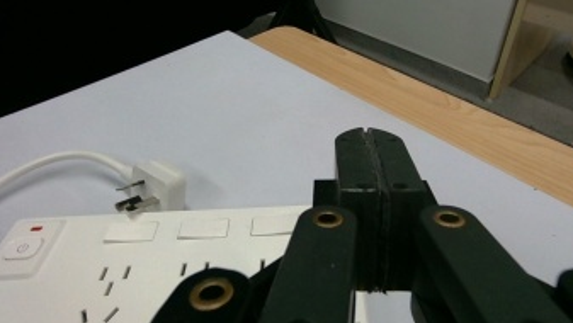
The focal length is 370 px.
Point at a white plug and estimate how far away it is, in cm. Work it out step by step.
Location: (157, 186)
Endpoints: (149, 162), (151, 210)
Apparent span = √((151 − 149)² + (210 − 162)²) = 48 px
Actual span ≈ 3.2 cm
Distance = focal length × actual span ÷ apparent span = 370 × 3.2 ÷ 48 = 24.7 cm
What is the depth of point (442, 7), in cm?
133.0
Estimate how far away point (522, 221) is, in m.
0.256
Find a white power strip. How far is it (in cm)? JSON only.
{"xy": [79, 277], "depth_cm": 20.1}
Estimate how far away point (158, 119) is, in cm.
34.9
